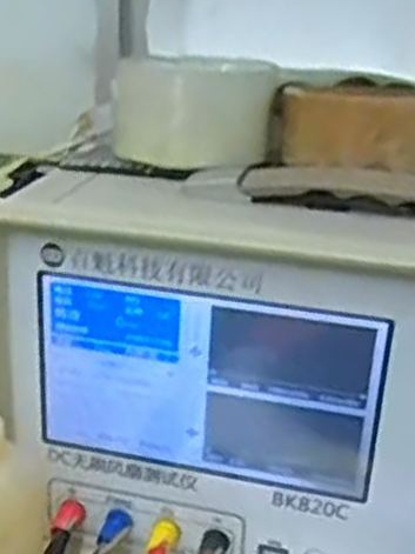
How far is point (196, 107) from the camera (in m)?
0.469
